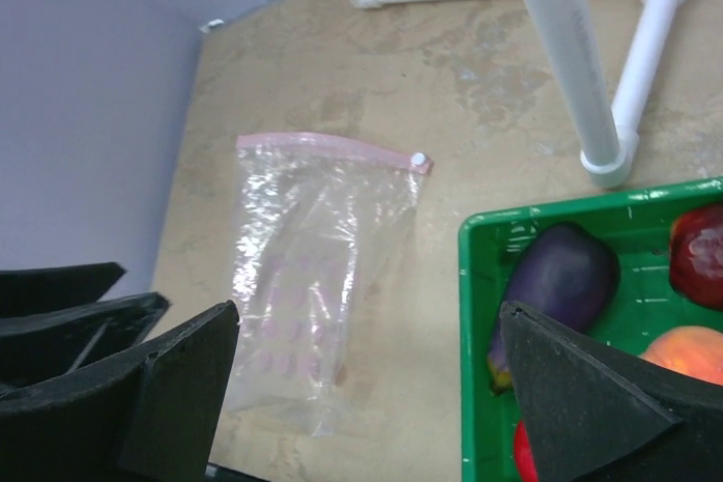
The pale pink zipper @ (x=335, y=146) is on the left or the right of the end effector? Tell me briefly.
=> Left, I think.
Is the gripper to the left of the green tray @ (x=627, y=217) in the image? (yes/no)
=> yes
How deep is the pale pink zipper @ (x=335, y=146) relative to the fingertips, in the gripper's pointing direction? Tell me briefly.
=> Roughly 0.375 metres ahead of the tips.
Tell me the along-axis distance from the gripper's tips to the green tray @ (x=627, y=217). Tell me briefly.
=> 0.163 metres.
